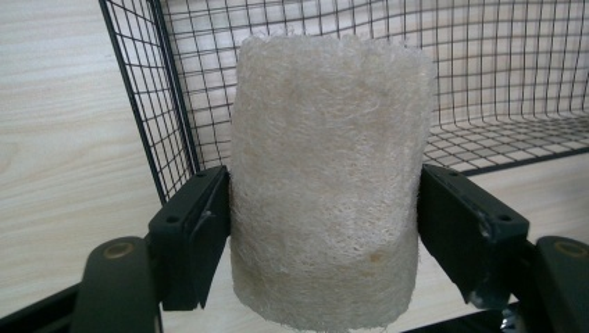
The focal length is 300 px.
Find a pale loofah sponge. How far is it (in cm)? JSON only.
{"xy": [334, 101], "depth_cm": 7.1}
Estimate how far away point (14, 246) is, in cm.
23.0
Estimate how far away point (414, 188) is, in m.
0.084
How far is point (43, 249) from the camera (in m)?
0.234
